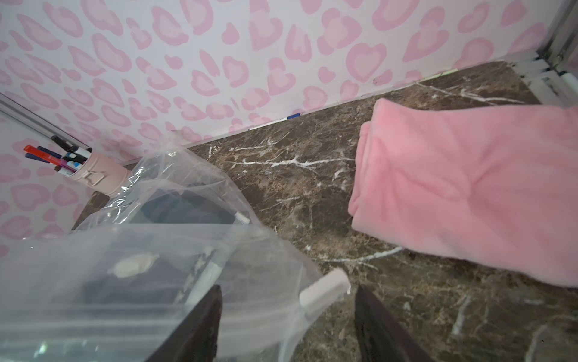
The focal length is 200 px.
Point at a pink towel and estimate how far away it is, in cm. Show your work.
Location: (466, 186)
Endpoints: (462, 258), (468, 109)
Apparent size = √((468 - 462)² + (258 - 109)²) = 149 px
Actual size ≈ 18.8 cm
Depth = focal length · actual size / apparent size = 200 · 18.8 / 149 = 25.2 cm
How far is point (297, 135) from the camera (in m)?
0.45
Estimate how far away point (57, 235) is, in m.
0.62
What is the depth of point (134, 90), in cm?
49.6
